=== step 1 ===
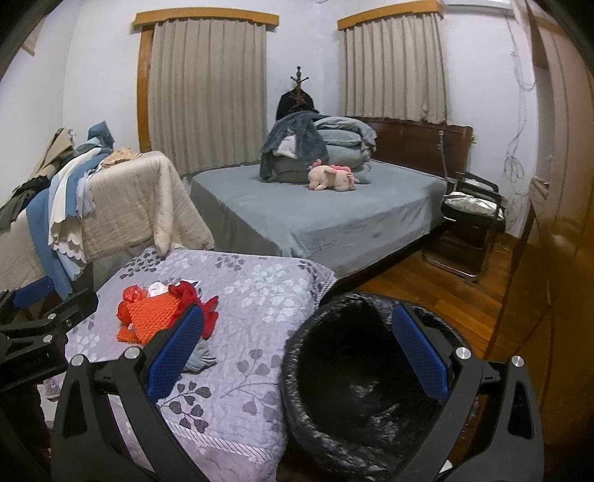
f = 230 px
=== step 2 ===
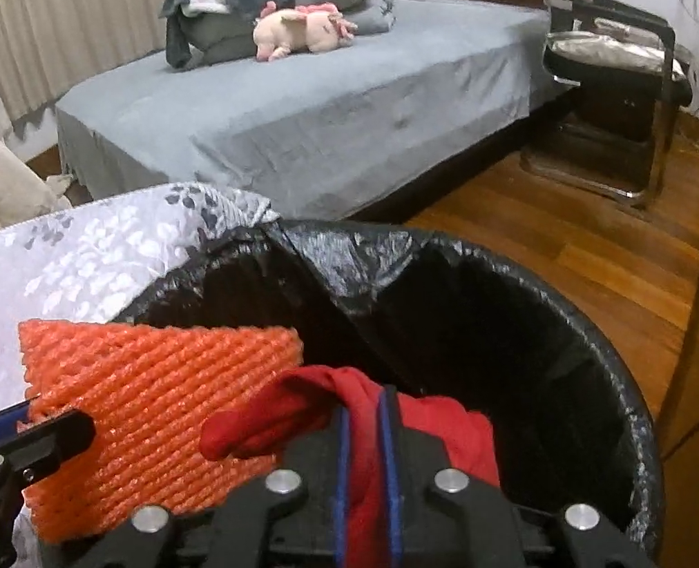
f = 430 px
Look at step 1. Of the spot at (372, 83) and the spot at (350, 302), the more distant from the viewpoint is the spot at (372, 83).
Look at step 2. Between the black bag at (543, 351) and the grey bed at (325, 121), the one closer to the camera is the black bag.
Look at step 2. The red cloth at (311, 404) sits 12.0 centimeters from the camera.
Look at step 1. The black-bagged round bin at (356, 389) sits 41.7 centimeters from the camera.
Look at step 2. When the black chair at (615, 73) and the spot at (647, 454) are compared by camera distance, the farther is the black chair at (615, 73).
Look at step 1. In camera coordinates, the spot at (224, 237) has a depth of 139.0 centimeters.
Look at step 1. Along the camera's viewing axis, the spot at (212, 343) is 36.1 centimeters out.
